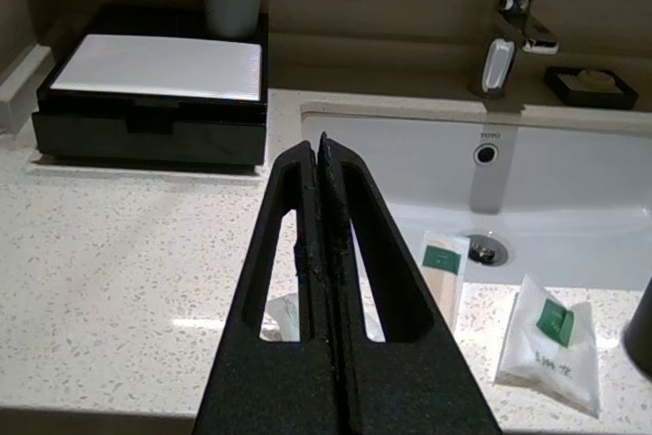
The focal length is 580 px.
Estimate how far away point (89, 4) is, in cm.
75.9
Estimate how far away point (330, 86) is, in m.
0.736
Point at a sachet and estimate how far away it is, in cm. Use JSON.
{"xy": [550, 345], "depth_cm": 38.8}
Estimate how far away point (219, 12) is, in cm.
65.9
